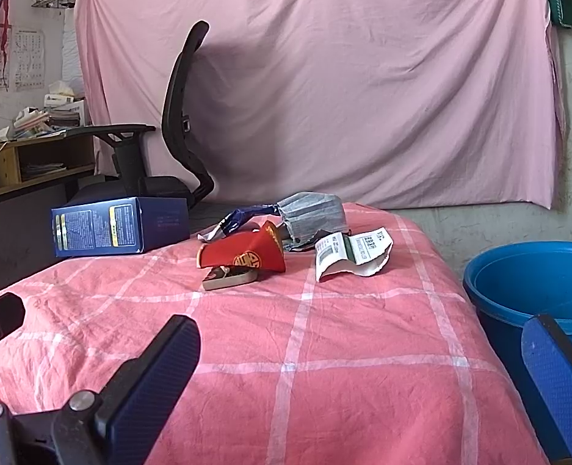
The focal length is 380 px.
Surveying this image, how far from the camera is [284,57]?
1204 millimetres

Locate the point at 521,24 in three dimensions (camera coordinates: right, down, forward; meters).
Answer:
(0.773, -0.718, 0.943)

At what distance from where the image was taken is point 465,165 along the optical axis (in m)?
1.157

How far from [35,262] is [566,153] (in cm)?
219.7

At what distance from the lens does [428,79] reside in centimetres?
109.9

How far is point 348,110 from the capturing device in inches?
47.24

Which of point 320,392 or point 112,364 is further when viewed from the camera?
point 112,364

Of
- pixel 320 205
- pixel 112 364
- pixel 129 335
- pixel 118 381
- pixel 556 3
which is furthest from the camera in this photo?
pixel 556 3

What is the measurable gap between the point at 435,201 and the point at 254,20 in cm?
91.6

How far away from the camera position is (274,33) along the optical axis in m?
1.184

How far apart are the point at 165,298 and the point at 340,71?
1.063 metres

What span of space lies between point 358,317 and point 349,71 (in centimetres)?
109.2

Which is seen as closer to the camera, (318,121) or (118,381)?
(118,381)

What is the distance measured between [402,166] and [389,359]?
1.090 meters

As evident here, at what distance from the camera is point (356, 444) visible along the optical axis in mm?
163

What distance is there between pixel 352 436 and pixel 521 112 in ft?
4.198

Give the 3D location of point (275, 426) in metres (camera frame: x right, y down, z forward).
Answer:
(-0.010, 0.102, 0.180)

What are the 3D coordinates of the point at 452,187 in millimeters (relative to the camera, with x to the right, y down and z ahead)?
(572, -154, 1198)

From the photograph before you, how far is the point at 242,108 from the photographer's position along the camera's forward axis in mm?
1282

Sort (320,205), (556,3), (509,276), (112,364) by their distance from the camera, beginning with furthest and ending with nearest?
1. (556,3)
2. (509,276)
3. (320,205)
4. (112,364)

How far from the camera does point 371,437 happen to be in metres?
0.164

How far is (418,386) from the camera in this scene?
0.604 ft

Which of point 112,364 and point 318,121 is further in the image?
point 318,121
